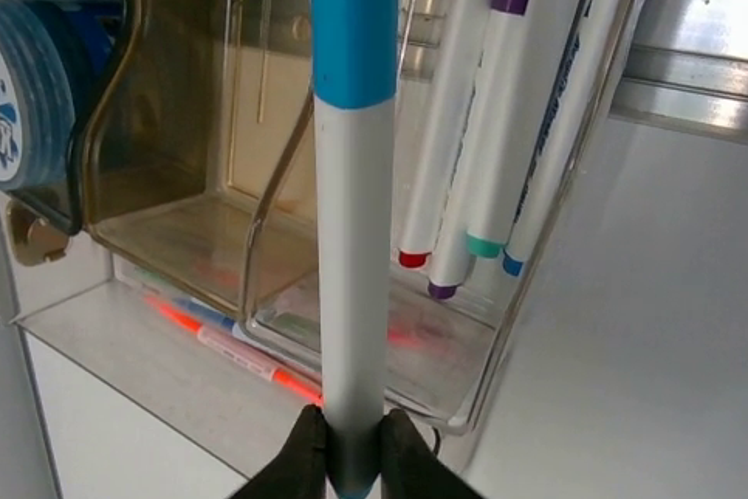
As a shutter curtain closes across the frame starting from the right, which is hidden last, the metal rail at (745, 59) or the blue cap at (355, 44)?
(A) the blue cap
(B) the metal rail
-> A
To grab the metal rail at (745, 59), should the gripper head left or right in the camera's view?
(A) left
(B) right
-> B
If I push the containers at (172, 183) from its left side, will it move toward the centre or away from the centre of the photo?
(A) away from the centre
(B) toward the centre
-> B
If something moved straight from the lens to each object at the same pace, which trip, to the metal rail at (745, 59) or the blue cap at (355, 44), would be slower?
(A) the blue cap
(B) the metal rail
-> B
